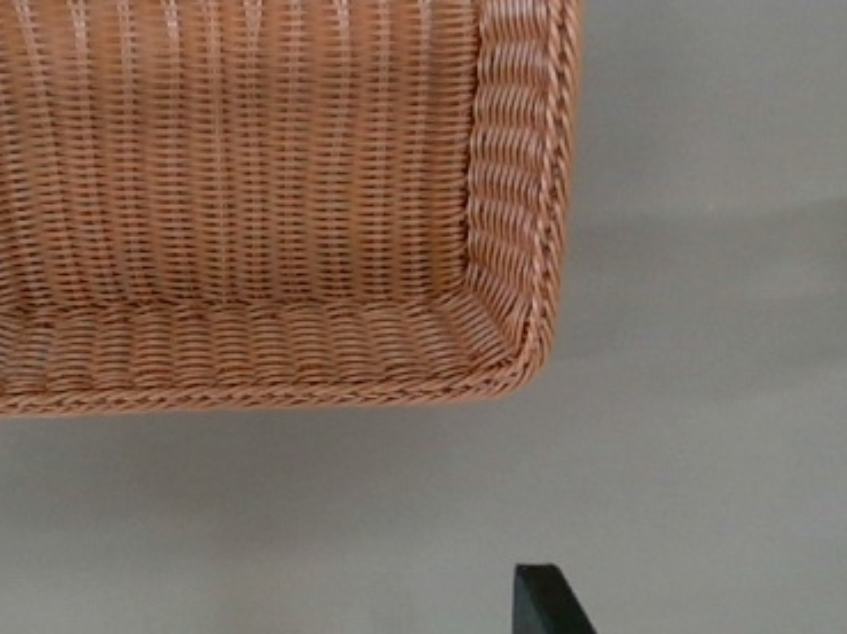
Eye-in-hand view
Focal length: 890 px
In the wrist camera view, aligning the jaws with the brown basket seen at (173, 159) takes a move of 6.3 centimeters to the left and 8.2 centimeters up.
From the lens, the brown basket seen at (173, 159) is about 47.5 centimeters away.
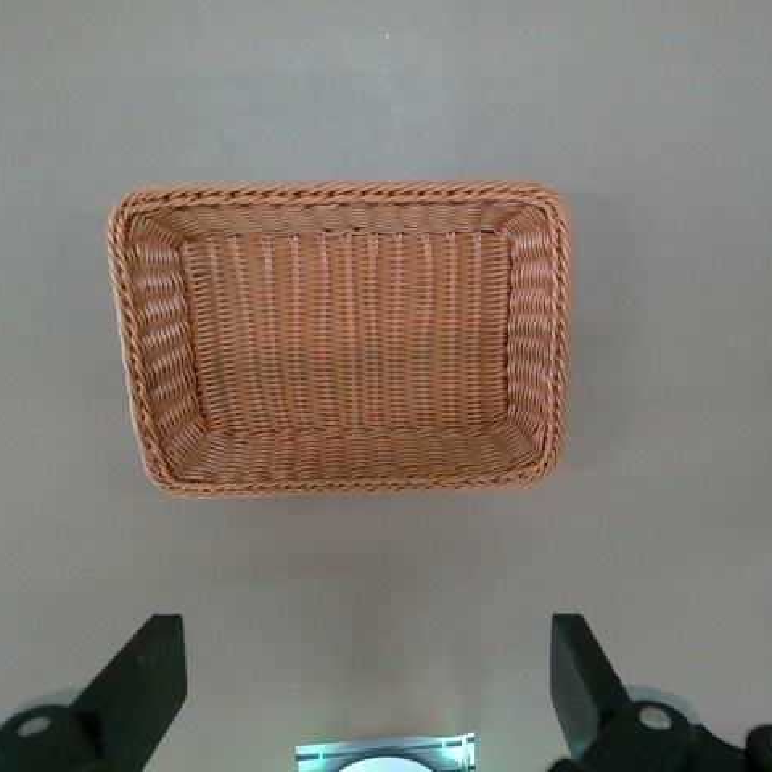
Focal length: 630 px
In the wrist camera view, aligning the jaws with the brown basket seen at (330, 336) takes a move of 5.8 centimeters to the left and 7.7 centimeters up.
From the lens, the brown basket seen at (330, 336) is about 53.8 centimeters away.
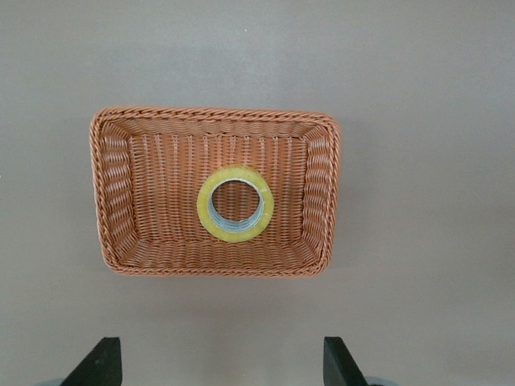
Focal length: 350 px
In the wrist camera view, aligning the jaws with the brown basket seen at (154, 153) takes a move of 12.8 centimeters to the left and 12.4 centimeters up.
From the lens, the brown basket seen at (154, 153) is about 52.6 centimeters away.
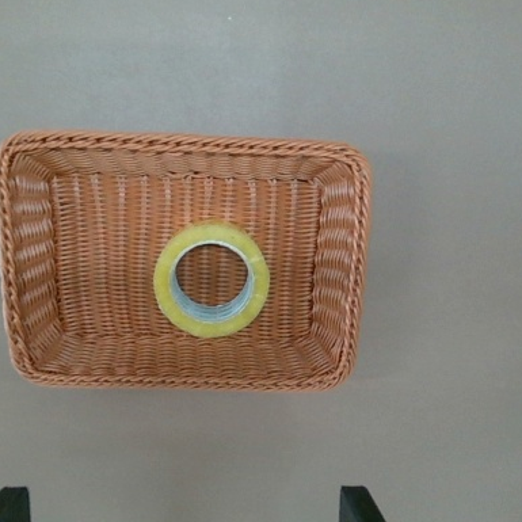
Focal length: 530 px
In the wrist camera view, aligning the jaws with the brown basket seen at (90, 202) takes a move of 12.2 centimeters to the left and 12.8 centimeters up.
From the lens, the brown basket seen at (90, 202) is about 53.4 centimeters away.
